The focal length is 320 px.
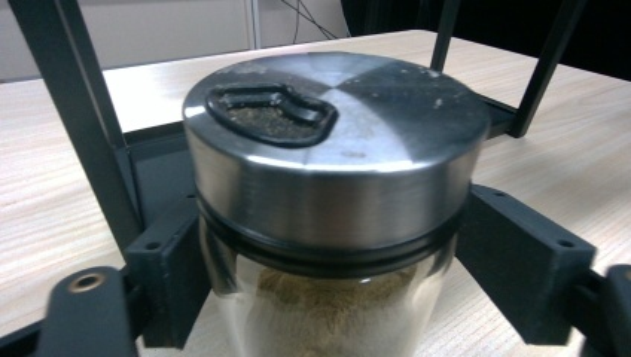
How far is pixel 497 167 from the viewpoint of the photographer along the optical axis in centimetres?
19.3

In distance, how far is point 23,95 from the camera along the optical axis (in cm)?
27.4

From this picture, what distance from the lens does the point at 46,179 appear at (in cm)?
18.2

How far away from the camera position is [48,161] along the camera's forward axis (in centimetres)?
19.5

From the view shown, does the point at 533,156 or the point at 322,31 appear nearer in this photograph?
the point at 533,156

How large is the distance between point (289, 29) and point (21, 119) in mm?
1264

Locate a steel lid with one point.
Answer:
[328, 149]

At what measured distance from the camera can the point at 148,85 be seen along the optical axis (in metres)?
0.30

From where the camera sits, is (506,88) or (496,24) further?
(496,24)

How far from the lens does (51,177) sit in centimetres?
18.3

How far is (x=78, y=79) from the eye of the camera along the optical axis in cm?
8.5

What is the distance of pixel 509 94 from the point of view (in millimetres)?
299

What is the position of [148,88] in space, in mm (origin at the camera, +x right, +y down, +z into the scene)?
(-151, -82, 290)

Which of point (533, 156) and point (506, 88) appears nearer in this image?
point (533, 156)

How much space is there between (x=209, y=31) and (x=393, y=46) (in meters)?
1.03

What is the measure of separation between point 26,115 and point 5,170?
0.270ft

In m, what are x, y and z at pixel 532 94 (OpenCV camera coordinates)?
(0.138, -0.054, 0.204)

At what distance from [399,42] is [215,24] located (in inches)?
39.64
